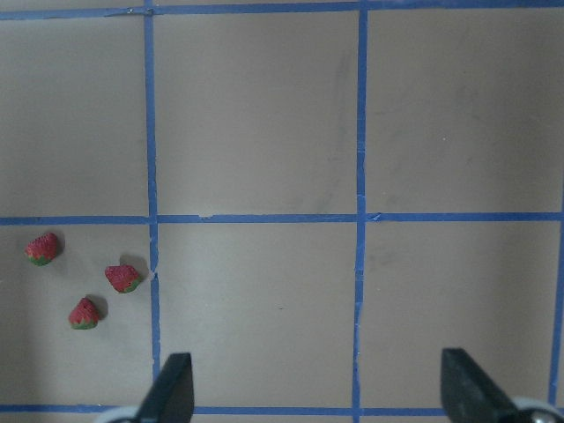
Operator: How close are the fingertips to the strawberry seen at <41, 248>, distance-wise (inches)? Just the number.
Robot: 17
